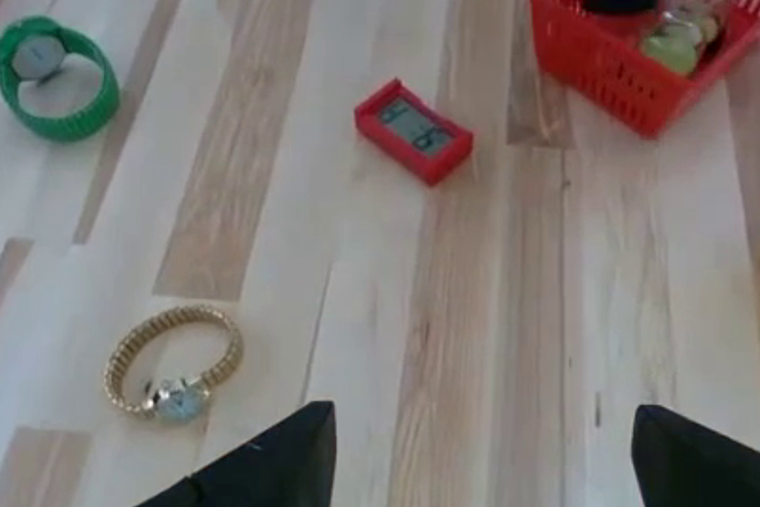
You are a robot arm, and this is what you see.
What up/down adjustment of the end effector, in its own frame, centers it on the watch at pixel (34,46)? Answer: 8.3 cm up
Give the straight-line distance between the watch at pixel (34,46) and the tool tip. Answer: about 38.7 cm
